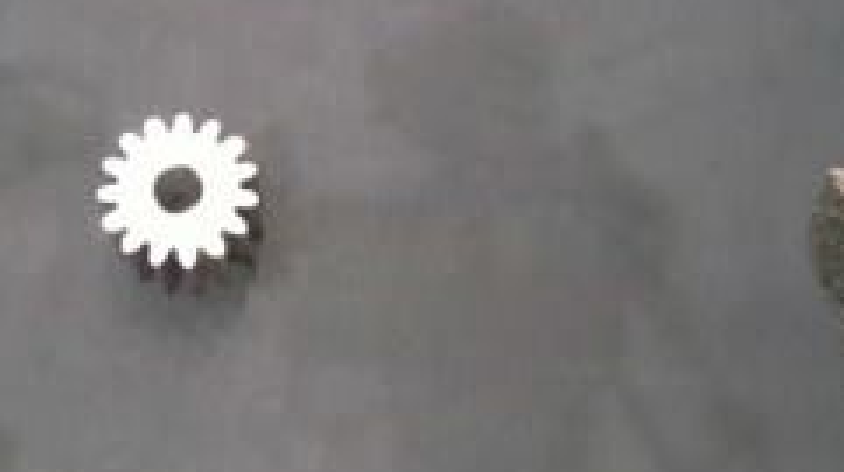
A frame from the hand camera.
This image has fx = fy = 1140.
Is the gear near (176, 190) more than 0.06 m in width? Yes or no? no
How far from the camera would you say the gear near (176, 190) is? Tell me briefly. From the lens, the gear near (176, 190) is about 0.362 m away.
